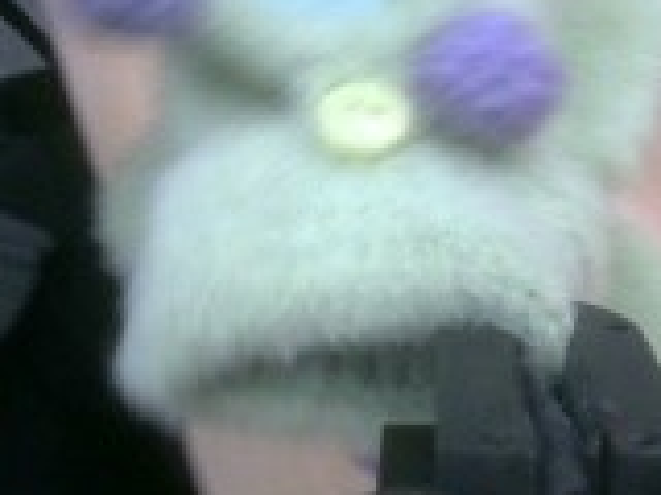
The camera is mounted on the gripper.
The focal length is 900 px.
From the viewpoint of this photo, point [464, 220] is 8 centimeters away.
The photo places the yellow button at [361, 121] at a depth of 9 centimeters.
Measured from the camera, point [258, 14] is 9 centimeters away.
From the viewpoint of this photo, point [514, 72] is 8 centimeters away.
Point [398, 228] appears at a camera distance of 8 centimeters.
